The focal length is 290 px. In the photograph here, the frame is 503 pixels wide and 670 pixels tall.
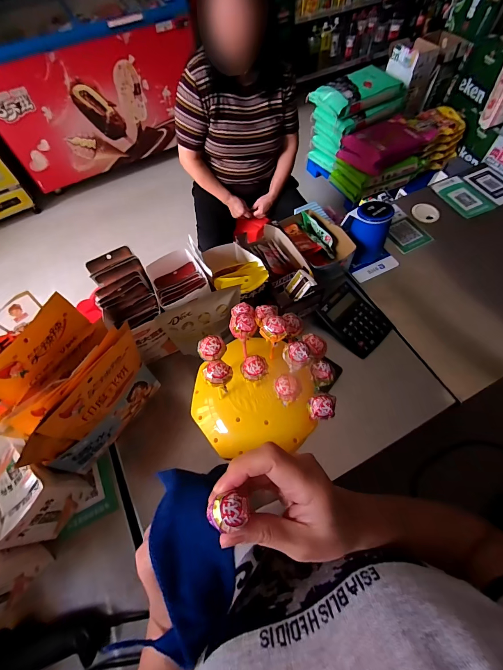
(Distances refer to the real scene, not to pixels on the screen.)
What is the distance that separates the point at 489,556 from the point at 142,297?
58.1 centimetres

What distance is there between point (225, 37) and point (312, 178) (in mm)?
1589

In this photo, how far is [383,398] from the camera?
1.880 ft

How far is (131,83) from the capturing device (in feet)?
6.016

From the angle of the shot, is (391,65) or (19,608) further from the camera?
(391,65)

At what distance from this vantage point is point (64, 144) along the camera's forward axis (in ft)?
6.062

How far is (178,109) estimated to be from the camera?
100.0cm

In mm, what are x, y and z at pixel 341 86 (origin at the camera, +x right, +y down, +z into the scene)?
(565, -1553, 1840)

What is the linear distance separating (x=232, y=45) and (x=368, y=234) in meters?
0.761

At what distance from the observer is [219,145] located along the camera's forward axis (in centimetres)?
108.5

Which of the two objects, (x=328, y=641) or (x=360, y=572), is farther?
(x=360, y=572)

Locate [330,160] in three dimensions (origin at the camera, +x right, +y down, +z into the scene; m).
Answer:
(0.554, -1.221, 2.058)

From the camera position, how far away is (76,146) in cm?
189.1

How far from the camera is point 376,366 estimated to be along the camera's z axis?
0.601 meters

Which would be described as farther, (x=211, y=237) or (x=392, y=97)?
(x=392, y=97)

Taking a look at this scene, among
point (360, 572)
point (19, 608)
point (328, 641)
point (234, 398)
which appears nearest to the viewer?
point (328, 641)

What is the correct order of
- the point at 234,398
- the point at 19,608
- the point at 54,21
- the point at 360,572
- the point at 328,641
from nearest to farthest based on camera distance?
1. the point at 328,641
2. the point at 360,572
3. the point at 234,398
4. the point at 19,608
5. the point at 54,21

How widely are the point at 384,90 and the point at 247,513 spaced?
2.517 m

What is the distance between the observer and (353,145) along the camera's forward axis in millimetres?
1838

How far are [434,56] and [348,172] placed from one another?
951mm

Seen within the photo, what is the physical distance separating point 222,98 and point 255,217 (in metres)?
0.422

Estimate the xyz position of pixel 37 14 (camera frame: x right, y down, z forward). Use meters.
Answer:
(-1.315, -1.967, 1.809)

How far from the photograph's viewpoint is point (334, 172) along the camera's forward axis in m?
2.069
